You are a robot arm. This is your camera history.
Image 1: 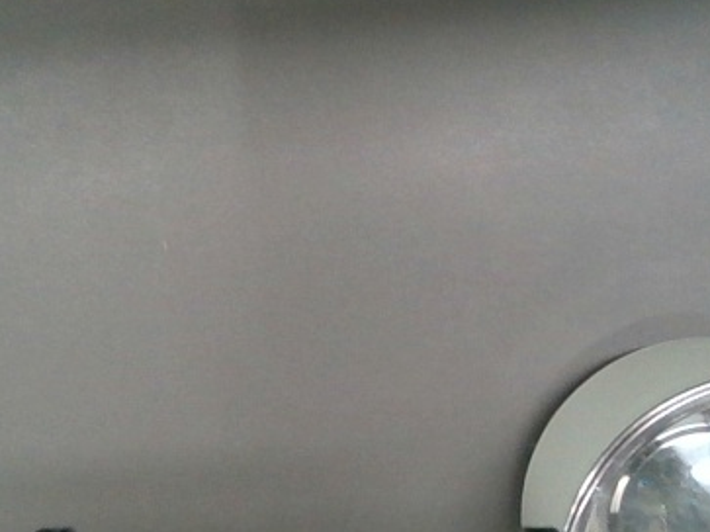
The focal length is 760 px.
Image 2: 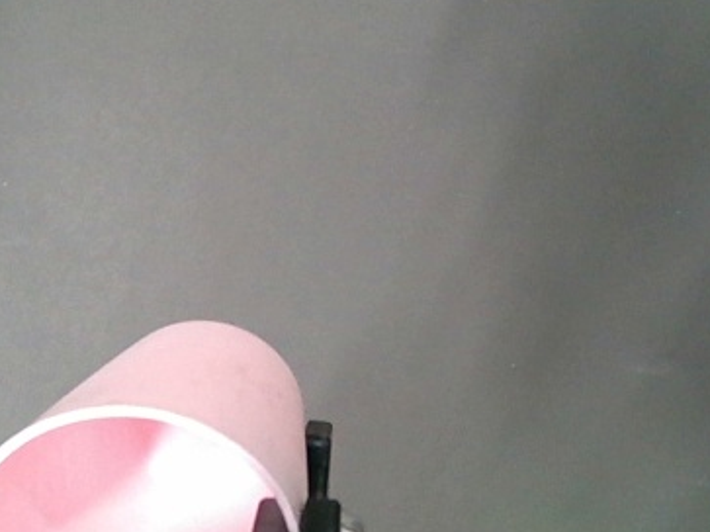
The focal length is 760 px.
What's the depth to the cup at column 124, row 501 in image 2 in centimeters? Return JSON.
{"answer_cm": 20.7}
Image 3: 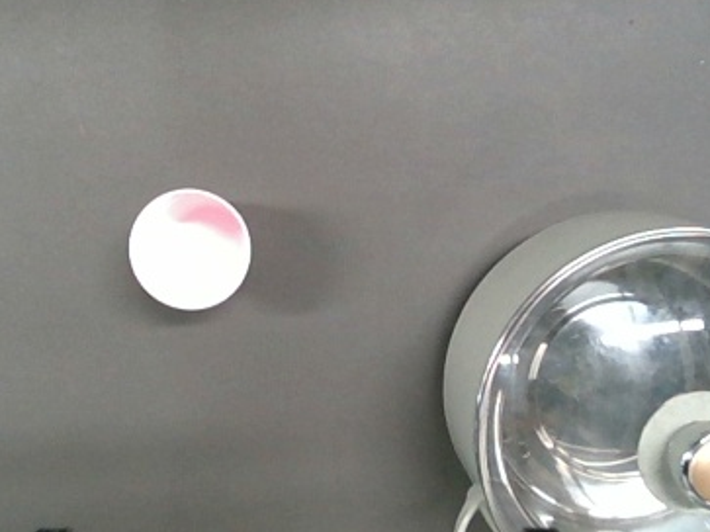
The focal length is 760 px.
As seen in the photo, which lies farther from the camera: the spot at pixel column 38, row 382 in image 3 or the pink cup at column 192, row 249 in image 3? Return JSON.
{"answer": "spot at pixel column 38, row 382 in image 3"}
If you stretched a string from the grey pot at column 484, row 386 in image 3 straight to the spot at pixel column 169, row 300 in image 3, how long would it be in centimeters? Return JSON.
{"answer_cm": 20.5}
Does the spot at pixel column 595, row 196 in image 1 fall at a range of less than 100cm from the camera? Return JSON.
{"answer": true}
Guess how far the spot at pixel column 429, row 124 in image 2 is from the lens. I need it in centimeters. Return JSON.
{"answer_cm": 56.7}
